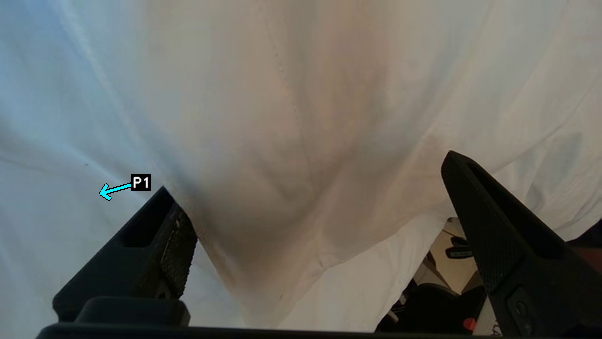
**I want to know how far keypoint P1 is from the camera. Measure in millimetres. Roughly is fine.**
136 millimetres

